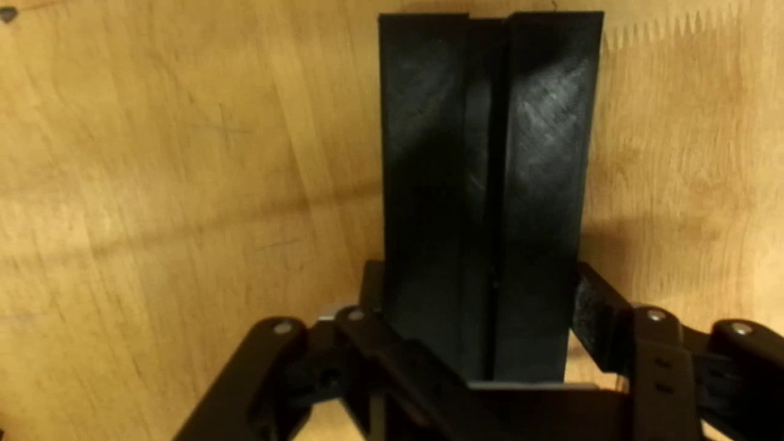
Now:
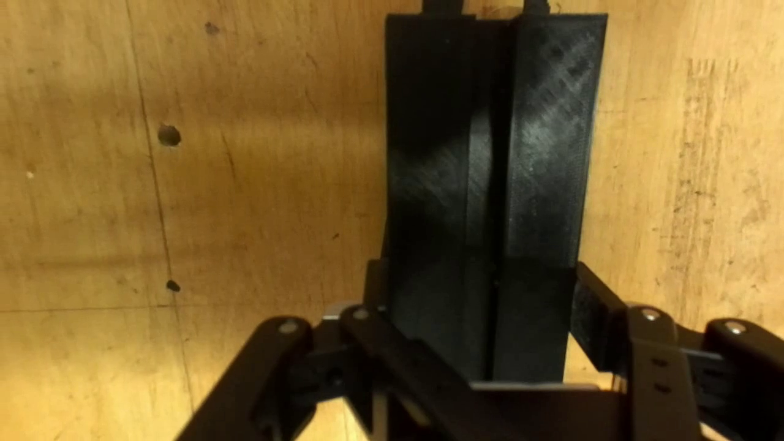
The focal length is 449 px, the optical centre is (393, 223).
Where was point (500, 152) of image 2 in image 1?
moved
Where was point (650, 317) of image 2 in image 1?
on the gripper
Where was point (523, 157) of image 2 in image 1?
moved
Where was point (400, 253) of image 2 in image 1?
moved
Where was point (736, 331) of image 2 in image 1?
on the gripper
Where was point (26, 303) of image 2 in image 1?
out of view
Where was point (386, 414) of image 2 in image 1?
on the gripper
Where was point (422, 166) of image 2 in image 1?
moved
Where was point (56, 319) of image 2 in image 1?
out of view
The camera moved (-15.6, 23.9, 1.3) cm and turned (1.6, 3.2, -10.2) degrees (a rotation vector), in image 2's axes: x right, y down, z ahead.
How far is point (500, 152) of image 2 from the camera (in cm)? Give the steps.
In image 1: it moved, so can't triangulate
Depth ≈ 14.2 cm
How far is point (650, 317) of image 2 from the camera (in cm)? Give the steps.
In image 1: it moves with the camera, so can't triangulate
Depth ≈ 12.1 cm
